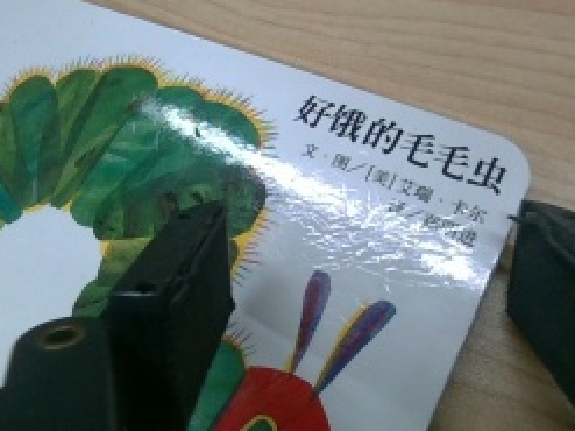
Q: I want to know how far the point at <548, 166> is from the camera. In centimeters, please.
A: 11.3
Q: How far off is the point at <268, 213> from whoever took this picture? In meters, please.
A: 0.125
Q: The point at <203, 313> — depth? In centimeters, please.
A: 8.2
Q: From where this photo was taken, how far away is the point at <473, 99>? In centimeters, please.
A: 12.4
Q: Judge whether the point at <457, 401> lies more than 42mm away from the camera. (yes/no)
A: yes
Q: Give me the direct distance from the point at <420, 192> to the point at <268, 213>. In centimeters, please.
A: 3.7
